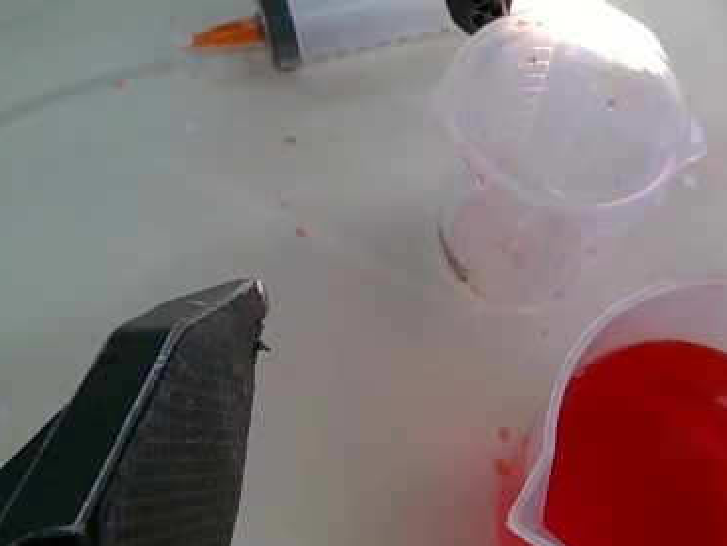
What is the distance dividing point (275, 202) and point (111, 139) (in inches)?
3.01

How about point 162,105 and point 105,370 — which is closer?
point 105,370

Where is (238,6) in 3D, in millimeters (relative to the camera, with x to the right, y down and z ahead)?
(-58, -124, 369)

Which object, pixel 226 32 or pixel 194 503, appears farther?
pixel 226 32

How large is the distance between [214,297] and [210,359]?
0.014 metres

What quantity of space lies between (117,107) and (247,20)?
6.8 centimetres

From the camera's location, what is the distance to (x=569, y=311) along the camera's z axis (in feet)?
0.984

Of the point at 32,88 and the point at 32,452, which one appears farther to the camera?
the point at 32,88

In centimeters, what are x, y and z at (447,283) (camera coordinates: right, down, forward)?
(3.4, 0.4, 30.8)

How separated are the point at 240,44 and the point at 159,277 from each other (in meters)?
0.118

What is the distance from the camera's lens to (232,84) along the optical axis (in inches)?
13.79

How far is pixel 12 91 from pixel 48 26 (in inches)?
1.49

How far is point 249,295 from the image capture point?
10.0cm

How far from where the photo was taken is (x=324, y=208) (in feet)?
1.059

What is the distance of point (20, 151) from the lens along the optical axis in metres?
0.337

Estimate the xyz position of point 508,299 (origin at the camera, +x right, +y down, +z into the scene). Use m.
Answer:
(0.057, 0.010, 0.299)

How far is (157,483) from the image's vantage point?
0.069 metres

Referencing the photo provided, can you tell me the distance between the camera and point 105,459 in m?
0.064

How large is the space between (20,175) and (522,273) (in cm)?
20.7

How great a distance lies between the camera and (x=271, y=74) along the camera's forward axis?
35.2 cm

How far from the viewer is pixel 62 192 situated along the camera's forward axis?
32.8 cm
